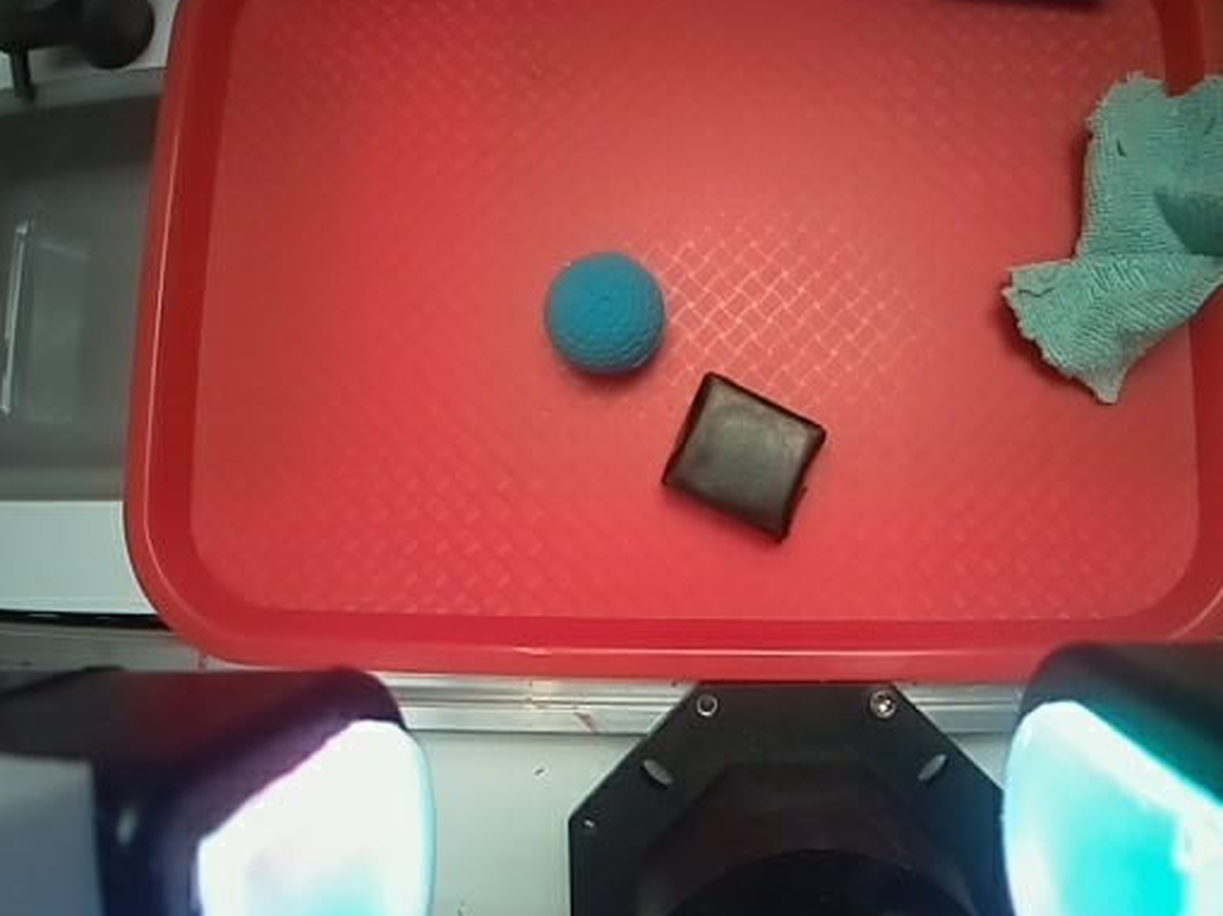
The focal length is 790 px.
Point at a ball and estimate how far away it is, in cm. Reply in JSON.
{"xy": [605, 310], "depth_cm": 26.4}
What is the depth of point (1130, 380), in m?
0.292
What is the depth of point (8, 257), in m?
0.328
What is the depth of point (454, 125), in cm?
30.8
